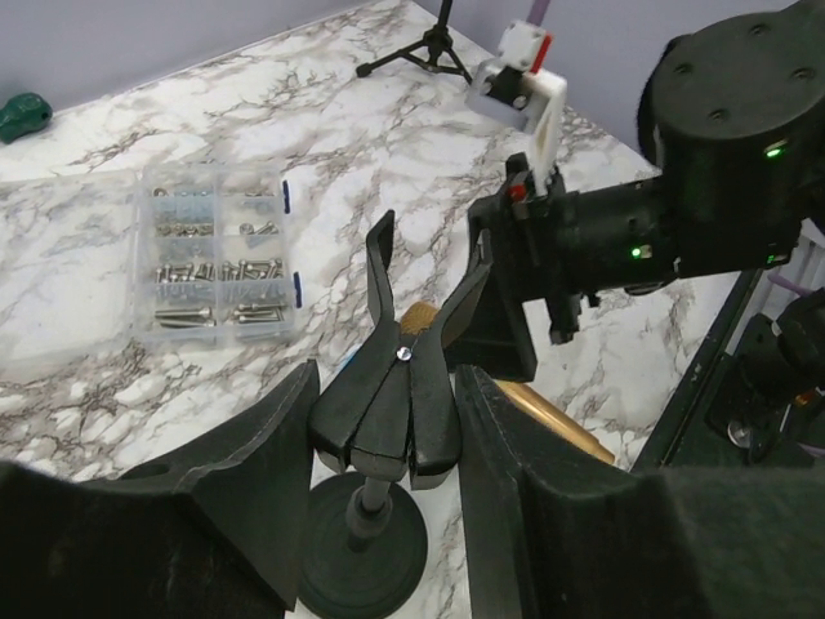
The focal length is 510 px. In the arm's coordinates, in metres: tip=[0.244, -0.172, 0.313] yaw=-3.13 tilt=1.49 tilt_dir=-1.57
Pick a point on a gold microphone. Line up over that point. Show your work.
Gold microphone: at (419, 316)
Spot straight below the gripper: (394, 379)
Error right in the image ~ 0.060 m
Error up in the image ~ 0.196 m
Image right, in the arm's axes = (cos(yaw), sin(yaw)) = (cos(-3.13), sin(-3.13)) = (-1.000, -0.012)
Image up, in the arm's axes = (-sin(yaw), cos(yaw)) = (0.012, -1.000)
Move = error right * image right + error up * image up = 0.060 * (-1.000, -0.012) + 0.196 * (0.012, -1.000) = (-0.058, -0.197) m
Goal = tip + move = (0.244, -0.172) + (-0.058, -0.197) = (0.186, -0.369) m
Length of the move = sqrt((-0.058)**2 + (-0.197)**2) = 0.205 m
Lined up already (within 0.02 m)? 0.205 >= 0.02, so no
